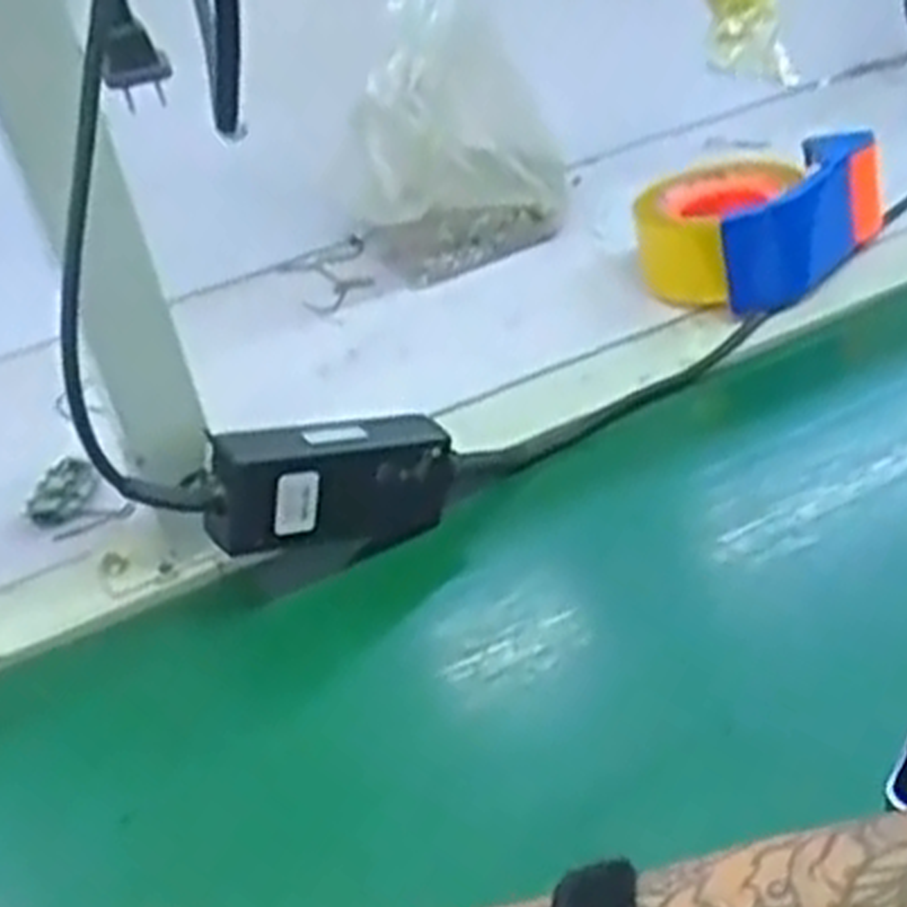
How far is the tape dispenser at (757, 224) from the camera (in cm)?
79.8
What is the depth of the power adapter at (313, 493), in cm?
61.7
